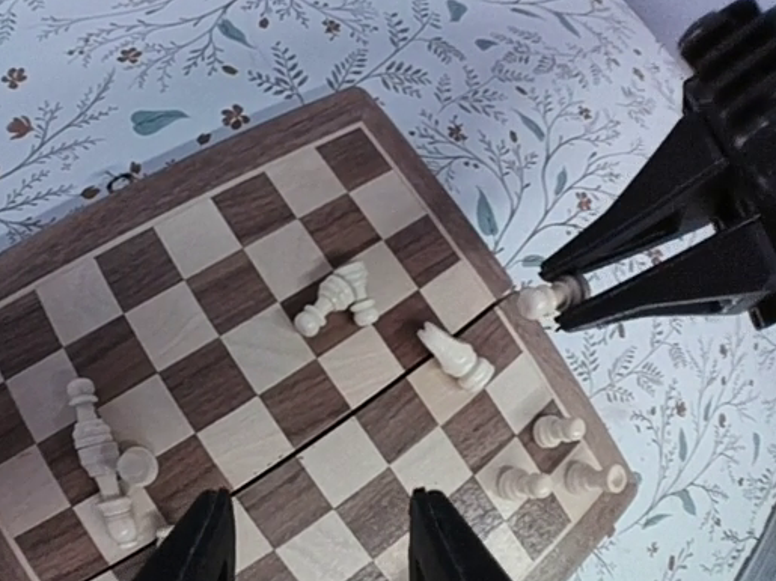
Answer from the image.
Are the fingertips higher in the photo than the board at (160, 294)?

No.

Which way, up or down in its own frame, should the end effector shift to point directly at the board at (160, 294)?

Down.

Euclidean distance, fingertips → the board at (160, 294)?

0.144 metres.

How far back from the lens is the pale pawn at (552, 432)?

0.219 metres.

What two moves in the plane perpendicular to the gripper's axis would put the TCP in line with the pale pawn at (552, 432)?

Right: 0.109 metres, down: 0.085 metres.

